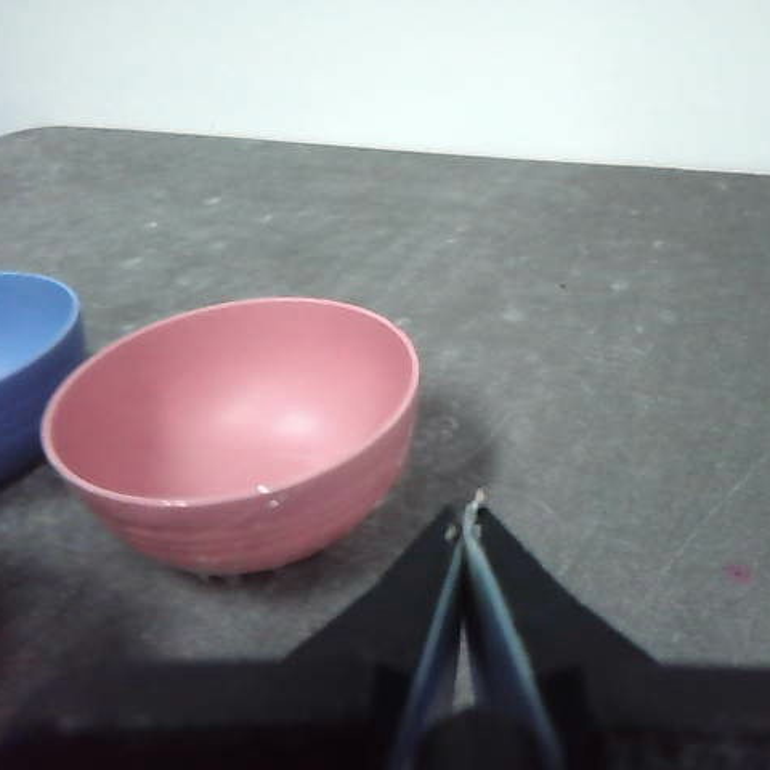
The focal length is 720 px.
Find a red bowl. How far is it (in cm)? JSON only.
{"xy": [236, 432], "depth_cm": 36.5}
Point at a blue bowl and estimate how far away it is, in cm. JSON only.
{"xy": [12, 337], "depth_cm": 40.6}
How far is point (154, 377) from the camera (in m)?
0.345
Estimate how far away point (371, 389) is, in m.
0.350
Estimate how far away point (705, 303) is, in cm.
49.7
